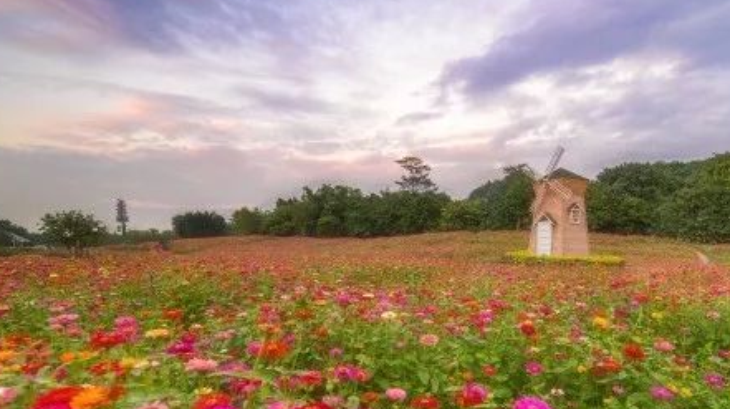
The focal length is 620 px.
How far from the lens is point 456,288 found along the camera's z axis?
29.9ft

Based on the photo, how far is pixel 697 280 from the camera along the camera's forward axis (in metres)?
11.6

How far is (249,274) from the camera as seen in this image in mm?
10329

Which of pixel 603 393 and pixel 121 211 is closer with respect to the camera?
pixel 603 393

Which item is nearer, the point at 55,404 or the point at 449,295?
the point at 55,404

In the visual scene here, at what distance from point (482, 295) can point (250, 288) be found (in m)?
3.11

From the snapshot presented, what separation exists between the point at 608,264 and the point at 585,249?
2815 mm

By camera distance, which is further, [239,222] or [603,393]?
[239,222]

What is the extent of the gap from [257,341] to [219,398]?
2.19m

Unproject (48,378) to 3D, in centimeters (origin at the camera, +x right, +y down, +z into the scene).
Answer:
(-115, 63, 227)

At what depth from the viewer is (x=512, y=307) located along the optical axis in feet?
19.5

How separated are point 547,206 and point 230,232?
30.9 m

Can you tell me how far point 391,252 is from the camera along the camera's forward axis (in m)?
24.2

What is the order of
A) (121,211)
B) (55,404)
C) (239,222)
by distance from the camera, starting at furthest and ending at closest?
(239,222) → (121,211) → (55,404)

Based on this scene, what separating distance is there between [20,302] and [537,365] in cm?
567

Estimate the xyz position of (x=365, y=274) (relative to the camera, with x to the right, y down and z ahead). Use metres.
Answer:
(0.00, 1.47, 13.09)

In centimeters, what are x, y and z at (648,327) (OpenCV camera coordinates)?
(299, 129, 649)

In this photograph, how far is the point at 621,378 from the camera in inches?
148

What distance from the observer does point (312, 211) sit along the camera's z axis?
43.3m

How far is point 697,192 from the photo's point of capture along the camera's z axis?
3192 centimetres

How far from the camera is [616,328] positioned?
499 centimetres

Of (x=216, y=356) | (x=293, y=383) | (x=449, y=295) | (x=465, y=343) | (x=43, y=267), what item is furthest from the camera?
(x=43, y=267)

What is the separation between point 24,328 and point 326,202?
123 ft
